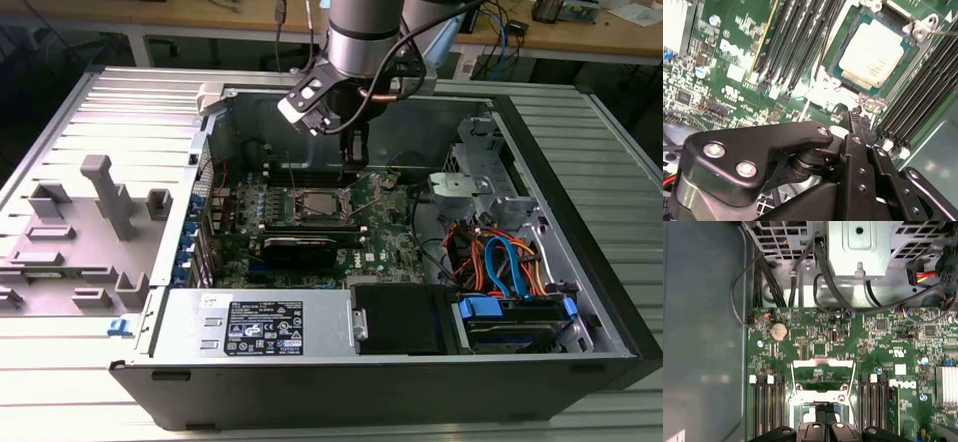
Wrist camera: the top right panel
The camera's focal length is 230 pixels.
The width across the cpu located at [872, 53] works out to 4.3 cm.
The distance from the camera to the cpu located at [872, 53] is 18.1 cm.
